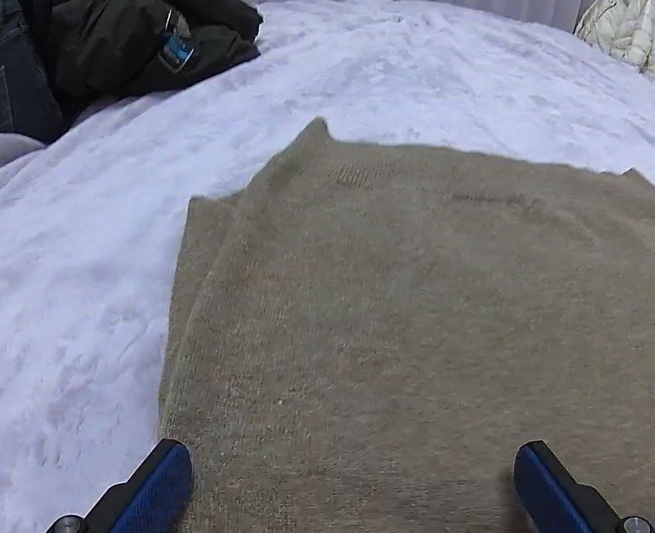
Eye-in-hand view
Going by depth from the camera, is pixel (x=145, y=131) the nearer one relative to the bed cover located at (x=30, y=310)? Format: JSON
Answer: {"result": false}
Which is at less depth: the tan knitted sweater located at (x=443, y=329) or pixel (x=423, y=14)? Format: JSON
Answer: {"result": "tan knitted sweater located at (x=443, y=329)"}
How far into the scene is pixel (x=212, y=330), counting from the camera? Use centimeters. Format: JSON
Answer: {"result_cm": 16.7}
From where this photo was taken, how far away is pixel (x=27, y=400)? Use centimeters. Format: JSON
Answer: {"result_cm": 14.8}
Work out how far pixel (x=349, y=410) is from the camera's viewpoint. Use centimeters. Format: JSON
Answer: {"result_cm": 13.8}
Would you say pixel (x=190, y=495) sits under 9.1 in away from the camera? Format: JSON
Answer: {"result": true}
